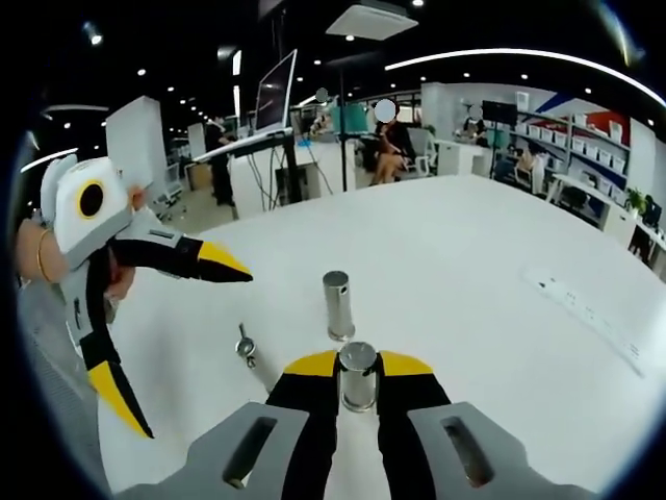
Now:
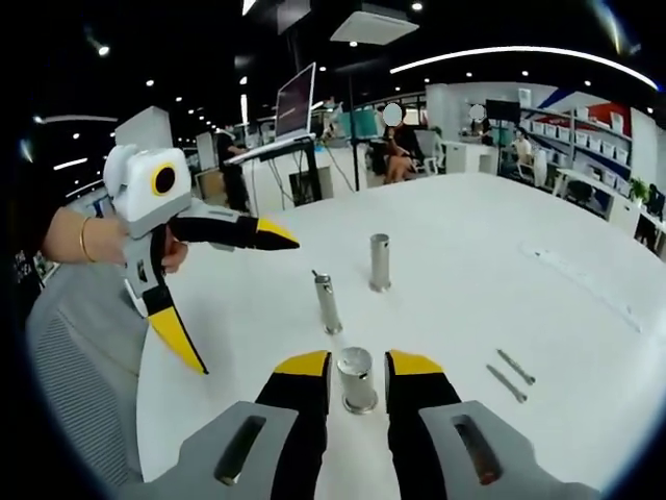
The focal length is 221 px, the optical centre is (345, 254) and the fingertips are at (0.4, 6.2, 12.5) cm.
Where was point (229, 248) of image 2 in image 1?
[174, 276]
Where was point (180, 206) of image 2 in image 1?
[116, 227]
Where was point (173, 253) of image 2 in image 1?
[118, 279]
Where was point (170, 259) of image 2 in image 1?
[114, 288]
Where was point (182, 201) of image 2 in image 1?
[117, 221]
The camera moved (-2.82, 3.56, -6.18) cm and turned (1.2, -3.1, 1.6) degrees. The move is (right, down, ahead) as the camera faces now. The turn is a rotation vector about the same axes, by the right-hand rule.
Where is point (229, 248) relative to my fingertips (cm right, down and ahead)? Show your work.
Match in image 1: (174, 276)
Lens distortion: too large to triangulate
Depth by eye ≈ 21.6 cm
Right of the camera ≈ -12.6 cm
Down from the camera ≈ -0.7 cm
From the fingertips = (right, down, depth) − fingertips = (-12.6, -0.7, 21.6) − (0.4, 6.2, 12.5) = (-13.0, -6.9, 9.1) cm
Between the fingers? no
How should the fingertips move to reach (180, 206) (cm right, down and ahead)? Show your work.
Match in image 1: (116, 227)
Lens distortion: too large to triangulate
Depth by eye ≈ 16.0 cm
Right of the camera ≈ -15.4 cm
Down from the camera ≈ -4.5 cm
From the fingertips = (right, down, depth) − fingertips = (-15.4, -4.5, 16.0) − (0.4, 6.2, 12.5) = (-15.8, -10.7, 3.5) cm
Between the fingers? no
